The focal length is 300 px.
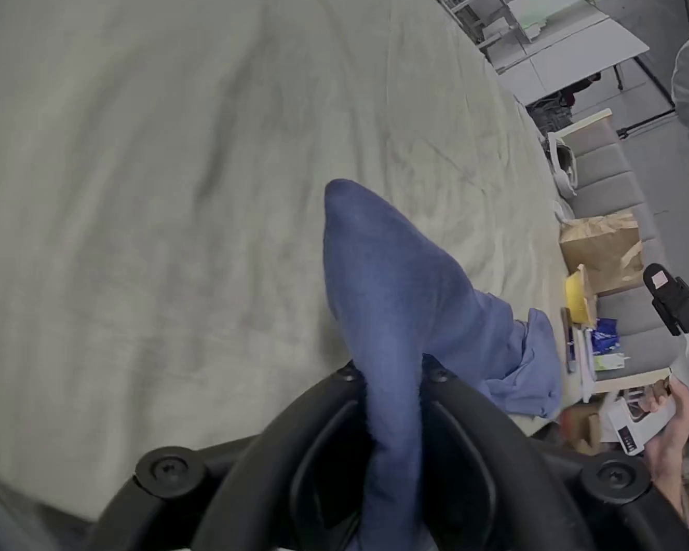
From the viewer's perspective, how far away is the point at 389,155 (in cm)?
26.8

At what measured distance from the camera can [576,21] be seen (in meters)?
1.805

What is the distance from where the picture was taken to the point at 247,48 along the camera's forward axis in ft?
0.597

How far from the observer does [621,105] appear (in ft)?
13.325

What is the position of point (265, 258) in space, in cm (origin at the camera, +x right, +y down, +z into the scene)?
(-4.8, -0.9, 17.4)

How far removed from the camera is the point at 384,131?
0.273 metres

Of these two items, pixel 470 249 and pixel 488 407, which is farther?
pixel 470 249

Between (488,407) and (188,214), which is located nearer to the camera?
(488,407)

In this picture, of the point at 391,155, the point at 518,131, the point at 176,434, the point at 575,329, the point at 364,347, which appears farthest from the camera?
the point at 518,131

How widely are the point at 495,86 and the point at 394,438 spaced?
1.000m

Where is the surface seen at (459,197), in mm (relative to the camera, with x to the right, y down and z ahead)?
(144, -98, 344)

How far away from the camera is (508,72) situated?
257.1 cm

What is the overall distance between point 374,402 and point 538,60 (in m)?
3.874

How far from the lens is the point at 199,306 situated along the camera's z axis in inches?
5.73

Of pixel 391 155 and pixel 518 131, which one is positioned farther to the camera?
pixel 518 131

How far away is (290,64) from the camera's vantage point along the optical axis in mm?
208

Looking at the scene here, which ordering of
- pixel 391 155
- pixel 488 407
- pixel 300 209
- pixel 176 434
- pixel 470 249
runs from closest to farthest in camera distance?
pixel 488 407
pixel 176 434
pixel 300 209
pixel 391 155
pixel 470 249

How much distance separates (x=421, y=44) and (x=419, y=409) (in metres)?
0.567

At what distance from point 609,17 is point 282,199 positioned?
4.192 meters

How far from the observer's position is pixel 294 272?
18.5 centimetres

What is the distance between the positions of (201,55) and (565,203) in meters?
1.253

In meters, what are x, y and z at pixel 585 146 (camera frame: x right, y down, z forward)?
(1.075, -0.558, 0.923)

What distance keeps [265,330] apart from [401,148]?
22.9 centimetres
